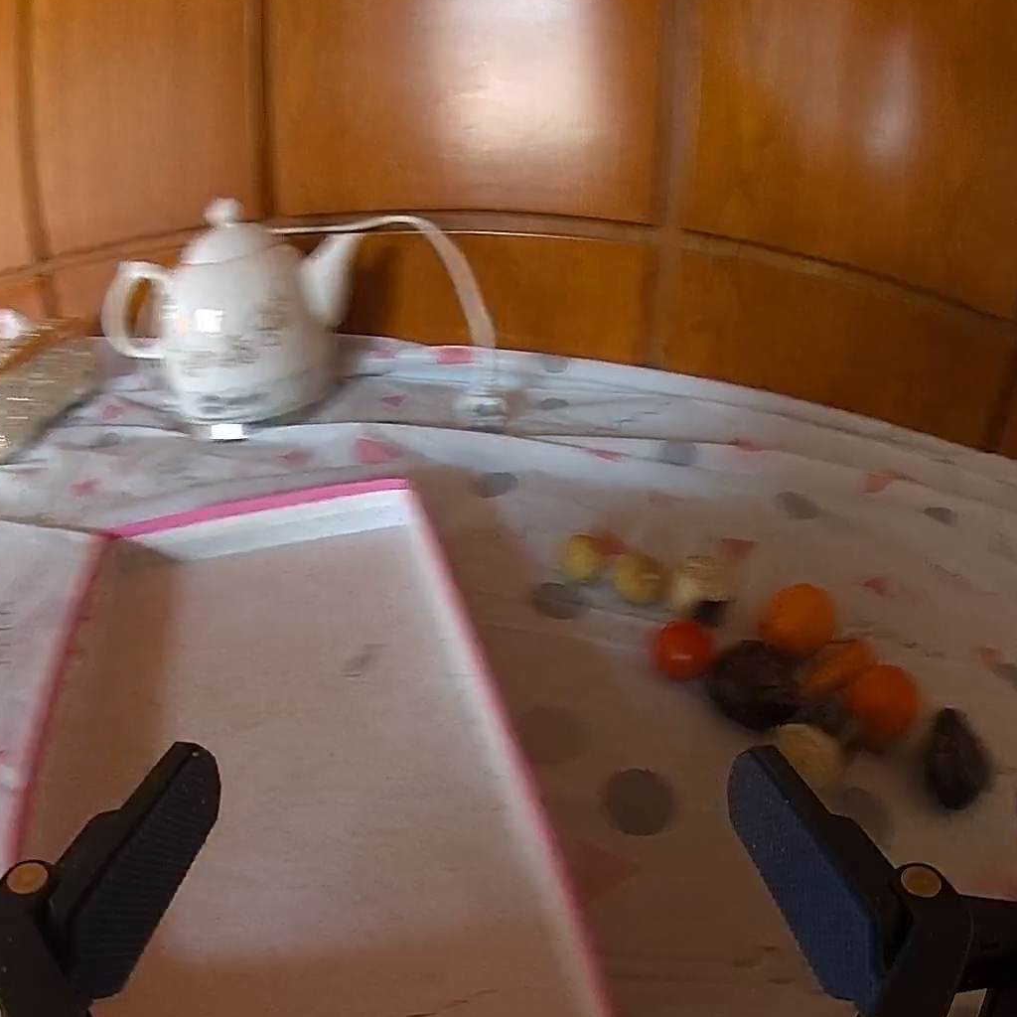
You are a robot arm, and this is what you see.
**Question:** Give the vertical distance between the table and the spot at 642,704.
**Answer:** 0.0cm

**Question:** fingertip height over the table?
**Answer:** 9.7cm

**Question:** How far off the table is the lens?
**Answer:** 20.5cm

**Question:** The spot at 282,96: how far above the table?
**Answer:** 28.5cm

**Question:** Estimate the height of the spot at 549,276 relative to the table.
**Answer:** 9.7cm

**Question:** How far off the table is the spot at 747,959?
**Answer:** 0.0cm

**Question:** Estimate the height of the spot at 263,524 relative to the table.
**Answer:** 1.6cm

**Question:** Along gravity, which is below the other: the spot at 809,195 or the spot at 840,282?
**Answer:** the spot at 840,282

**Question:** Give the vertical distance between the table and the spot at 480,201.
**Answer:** 16.4cm

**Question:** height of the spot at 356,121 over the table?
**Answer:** 24.7cm

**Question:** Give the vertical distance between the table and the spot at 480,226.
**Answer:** 14.0cm

